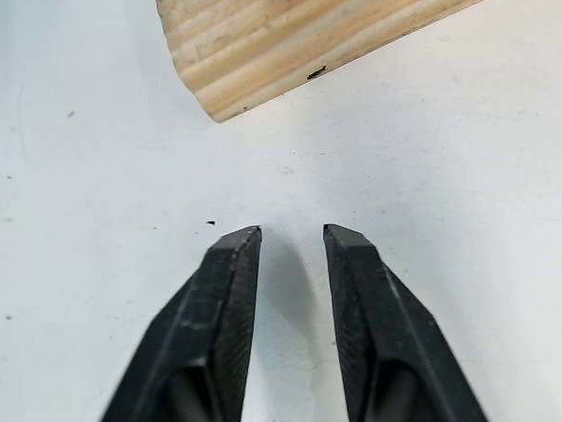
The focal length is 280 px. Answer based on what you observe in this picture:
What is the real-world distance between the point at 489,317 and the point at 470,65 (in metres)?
0.094

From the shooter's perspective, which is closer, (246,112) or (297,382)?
(297,382)

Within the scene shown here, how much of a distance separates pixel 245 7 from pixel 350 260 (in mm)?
96

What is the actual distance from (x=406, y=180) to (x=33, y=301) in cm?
15.8

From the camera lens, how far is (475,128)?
10.7 cm

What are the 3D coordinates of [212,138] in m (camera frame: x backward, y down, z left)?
(-0.123, -0.031, 0.029)

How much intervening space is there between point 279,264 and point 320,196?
3.0cm

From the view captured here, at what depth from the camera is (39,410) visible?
0.344 ft

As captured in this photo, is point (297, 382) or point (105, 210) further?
point (105, 210)

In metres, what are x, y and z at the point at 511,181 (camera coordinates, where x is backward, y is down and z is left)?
(-0.100, -0.010, -0.081)

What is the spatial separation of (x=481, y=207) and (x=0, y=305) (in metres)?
0.197

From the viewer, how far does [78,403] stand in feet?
0.335

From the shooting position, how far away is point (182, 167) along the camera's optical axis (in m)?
0.122

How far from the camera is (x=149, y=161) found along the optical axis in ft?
0.413

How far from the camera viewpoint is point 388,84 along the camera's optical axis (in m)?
0.116

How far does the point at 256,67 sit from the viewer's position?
4.45 inches

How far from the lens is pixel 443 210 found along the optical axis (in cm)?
10.1

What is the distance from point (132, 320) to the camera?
10.7 cm

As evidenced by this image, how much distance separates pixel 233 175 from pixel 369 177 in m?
0.054

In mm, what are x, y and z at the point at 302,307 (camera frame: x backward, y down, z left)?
(-97, 33, -7)
